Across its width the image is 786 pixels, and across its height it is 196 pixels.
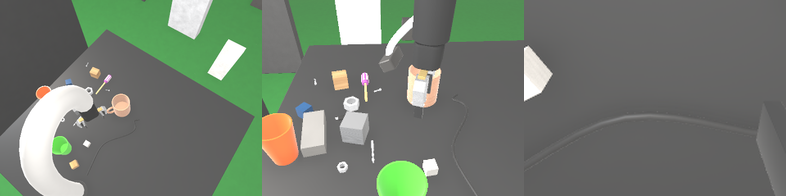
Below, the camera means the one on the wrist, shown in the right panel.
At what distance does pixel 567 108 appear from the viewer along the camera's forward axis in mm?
239

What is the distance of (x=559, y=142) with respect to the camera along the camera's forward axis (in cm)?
25.3

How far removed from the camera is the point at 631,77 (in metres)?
0.220

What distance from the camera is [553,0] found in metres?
0.189
